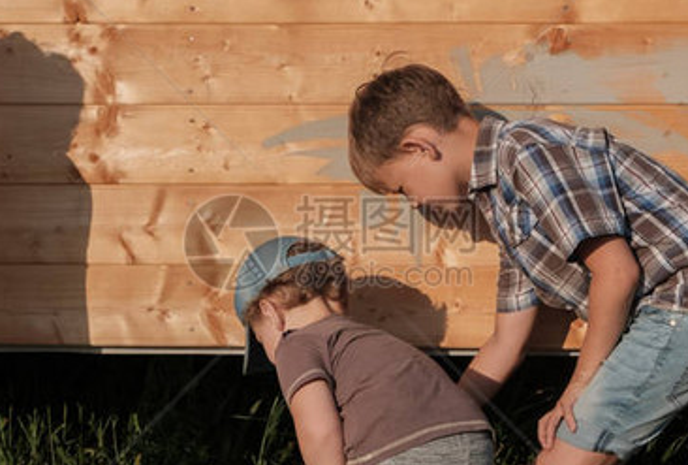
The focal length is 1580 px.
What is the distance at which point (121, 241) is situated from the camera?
3962mm

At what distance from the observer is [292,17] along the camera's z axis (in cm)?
392

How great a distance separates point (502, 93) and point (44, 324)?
1287 mm

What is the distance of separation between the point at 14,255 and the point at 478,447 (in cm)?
130

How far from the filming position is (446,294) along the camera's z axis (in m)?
3.98

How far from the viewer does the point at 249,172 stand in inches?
155

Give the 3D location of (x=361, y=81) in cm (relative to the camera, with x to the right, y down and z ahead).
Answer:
(4, -37, 392)

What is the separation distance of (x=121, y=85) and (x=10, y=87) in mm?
279

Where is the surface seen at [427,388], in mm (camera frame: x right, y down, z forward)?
(184, 343, 3478)

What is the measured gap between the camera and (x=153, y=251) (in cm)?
396

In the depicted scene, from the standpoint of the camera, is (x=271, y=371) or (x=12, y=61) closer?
(x=12, y=61)

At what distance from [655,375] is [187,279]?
1178 mm

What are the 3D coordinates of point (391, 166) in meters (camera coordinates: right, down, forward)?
(0.11, -0.15, 3.69)

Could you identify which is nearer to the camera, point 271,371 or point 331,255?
point 331,255

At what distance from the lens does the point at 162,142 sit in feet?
13.0

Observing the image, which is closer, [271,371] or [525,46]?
[525,46]

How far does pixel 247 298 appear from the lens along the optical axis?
3.67 m

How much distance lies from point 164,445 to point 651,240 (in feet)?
5.59

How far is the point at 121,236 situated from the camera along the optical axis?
396 centimetres

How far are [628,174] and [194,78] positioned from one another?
43.4 inches

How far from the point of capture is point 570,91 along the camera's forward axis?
12.8 feet
